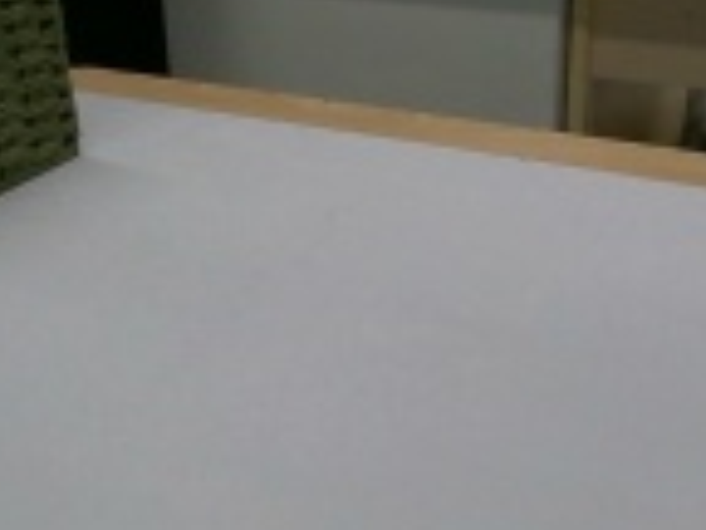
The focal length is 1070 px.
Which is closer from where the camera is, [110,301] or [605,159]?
[110,301]

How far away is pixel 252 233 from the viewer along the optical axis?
0.46 meters

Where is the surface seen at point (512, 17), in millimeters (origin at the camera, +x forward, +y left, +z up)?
(1637, -234, 364)

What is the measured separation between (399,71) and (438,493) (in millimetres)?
1513

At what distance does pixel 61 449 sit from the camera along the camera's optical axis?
32.2 cm

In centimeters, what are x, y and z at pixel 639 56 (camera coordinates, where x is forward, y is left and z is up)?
(159.8, -41.3, 29.8)

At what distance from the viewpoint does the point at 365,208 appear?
0.48 m

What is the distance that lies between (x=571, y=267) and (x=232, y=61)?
1.56 meters

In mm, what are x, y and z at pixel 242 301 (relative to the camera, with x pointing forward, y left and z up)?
(405, 42, -15)

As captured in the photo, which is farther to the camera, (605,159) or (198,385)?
(605,159)

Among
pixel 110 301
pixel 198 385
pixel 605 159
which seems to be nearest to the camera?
pixel 198 385

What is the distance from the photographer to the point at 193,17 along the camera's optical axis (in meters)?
1.92

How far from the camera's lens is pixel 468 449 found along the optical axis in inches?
12.35

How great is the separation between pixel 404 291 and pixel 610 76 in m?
1.31

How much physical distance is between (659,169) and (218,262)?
23.1 centimetres

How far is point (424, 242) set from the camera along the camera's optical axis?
441 millimetres

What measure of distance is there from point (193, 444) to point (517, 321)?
12.6 centimetres

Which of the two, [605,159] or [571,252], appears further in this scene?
[605,159]

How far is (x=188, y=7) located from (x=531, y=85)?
0.64 metres

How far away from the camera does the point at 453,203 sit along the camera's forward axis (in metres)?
0.48

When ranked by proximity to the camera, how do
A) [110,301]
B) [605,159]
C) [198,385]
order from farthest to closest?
[605,159] > [110,301] > [198,385]

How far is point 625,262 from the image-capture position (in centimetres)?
41.6

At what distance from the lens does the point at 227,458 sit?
0.32m
